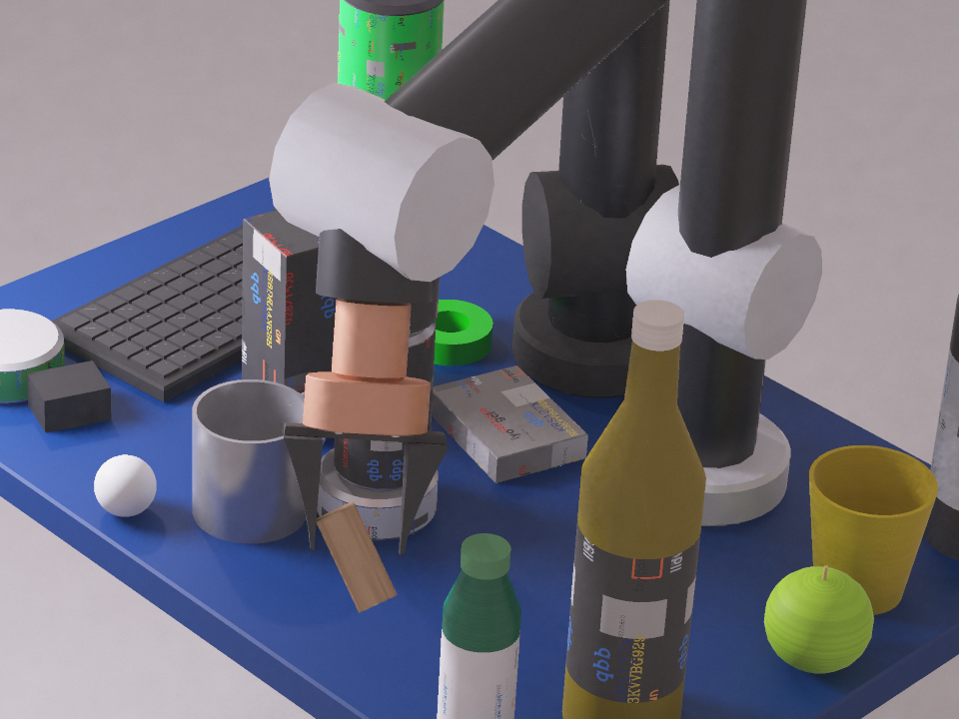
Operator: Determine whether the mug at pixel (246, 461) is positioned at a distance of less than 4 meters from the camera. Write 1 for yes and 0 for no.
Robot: 1
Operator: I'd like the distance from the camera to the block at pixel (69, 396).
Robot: 2.18 meters.
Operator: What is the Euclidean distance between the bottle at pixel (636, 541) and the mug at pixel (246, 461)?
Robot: 0.34 meters.
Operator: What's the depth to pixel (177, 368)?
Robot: 2.23 meters.
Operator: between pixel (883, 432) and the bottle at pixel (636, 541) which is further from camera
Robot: Pixel (883, 432).
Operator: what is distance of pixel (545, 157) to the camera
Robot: 3.87 meters.
